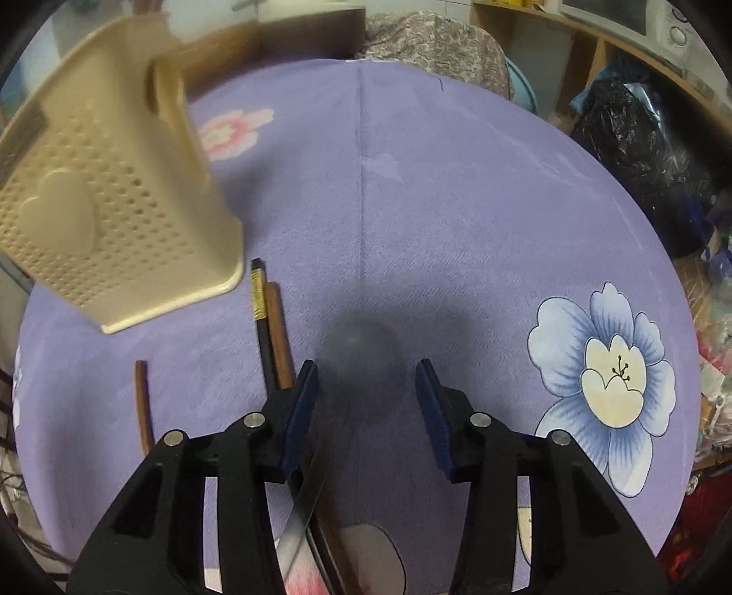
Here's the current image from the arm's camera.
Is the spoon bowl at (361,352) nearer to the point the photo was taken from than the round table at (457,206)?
Yes.
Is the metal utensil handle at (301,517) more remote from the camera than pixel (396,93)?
No.
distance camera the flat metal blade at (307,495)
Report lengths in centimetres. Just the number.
10.0
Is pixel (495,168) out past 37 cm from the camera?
No.
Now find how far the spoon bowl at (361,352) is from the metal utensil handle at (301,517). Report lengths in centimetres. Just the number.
8.6
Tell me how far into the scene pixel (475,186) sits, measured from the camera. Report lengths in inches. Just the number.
7.4
